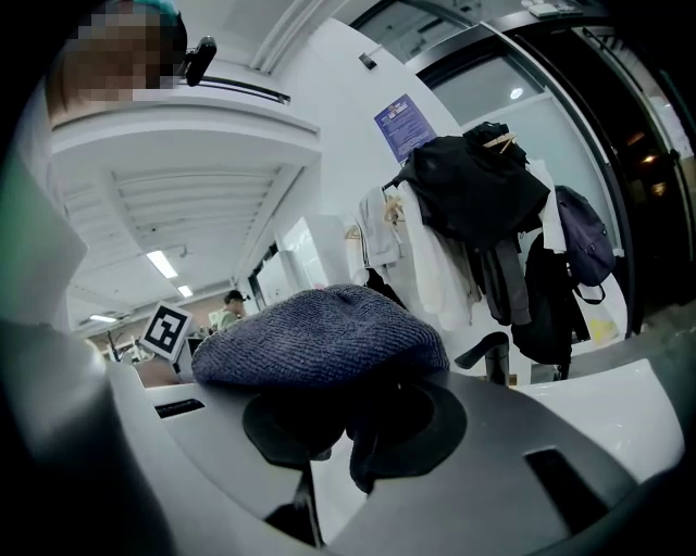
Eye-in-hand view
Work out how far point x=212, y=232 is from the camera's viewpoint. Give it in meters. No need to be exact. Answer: 2.1
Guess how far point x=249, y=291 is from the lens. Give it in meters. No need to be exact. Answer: 4.6
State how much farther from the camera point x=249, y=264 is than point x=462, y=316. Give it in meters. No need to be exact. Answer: 3.1
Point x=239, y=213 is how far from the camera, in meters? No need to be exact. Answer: 2.1
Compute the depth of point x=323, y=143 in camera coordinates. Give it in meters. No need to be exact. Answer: 1.3
